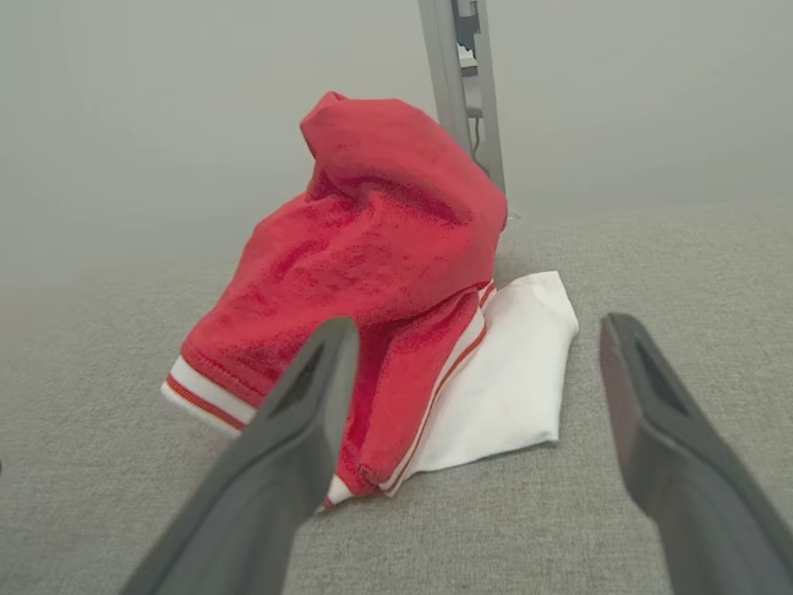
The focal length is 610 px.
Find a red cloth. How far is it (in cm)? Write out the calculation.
Position in the image: (375, 251)
Endpoints: (254, 231), (459, 341)
Apparent size = √((459 - 254)² + (341 - 231)²) = 233 px
Real size ≈ 9.7 cm
Distance = focal length · real size / apparent size = 610 · 9.7 / 233 = 25.4 cm
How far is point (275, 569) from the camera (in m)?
0.071
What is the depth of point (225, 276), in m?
0.437
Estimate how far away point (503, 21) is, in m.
0.675
